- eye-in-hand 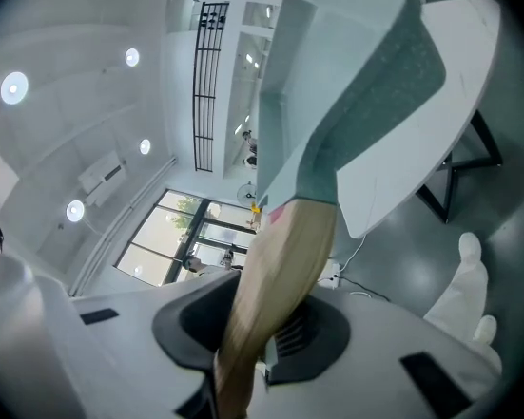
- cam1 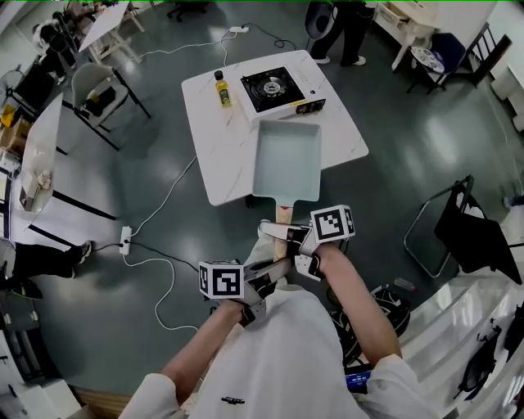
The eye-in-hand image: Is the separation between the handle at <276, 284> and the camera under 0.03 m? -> No.
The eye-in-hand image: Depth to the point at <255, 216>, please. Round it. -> Roughly 5.1 m.
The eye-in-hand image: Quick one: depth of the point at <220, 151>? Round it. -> Roughly 5.2 m.
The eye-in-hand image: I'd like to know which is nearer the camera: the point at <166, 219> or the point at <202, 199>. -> The point at <166, 219>.
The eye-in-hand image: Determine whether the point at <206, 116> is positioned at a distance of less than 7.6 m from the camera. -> Yes.
